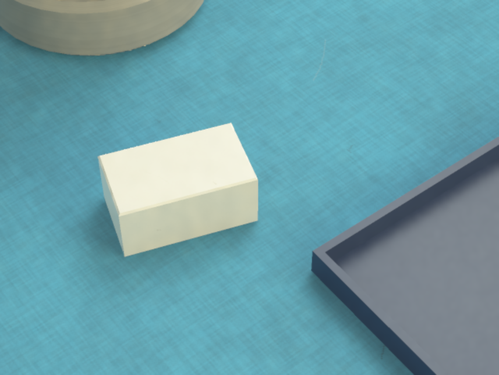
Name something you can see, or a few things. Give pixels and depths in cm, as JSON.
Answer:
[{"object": "block", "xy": [178, 188], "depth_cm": 45.8}]

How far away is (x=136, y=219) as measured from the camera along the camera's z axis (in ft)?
1.491

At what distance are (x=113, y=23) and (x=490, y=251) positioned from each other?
0.215 meters

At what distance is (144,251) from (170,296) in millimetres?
26

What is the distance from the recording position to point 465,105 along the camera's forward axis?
1.744 feet

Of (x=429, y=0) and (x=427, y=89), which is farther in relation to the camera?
(x=429, y=0)

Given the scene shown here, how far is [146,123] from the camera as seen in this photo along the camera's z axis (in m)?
0.524

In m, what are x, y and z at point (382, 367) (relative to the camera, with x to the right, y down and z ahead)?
(0.053, 0.072, 0.433)

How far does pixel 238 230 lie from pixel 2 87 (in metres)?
0.151

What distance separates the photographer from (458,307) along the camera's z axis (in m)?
0.449

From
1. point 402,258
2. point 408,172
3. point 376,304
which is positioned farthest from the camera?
point 408,172

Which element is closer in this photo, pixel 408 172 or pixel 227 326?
pixel 227 326

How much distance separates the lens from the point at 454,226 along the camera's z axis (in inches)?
18.78

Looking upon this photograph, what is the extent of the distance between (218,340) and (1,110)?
17.2 centimetres

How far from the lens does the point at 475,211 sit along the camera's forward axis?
19.01 inches

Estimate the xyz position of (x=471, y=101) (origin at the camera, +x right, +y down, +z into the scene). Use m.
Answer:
(0.109, -0.042, 0.534)

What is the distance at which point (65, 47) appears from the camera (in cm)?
54.8

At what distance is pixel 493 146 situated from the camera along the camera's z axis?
1.622ft
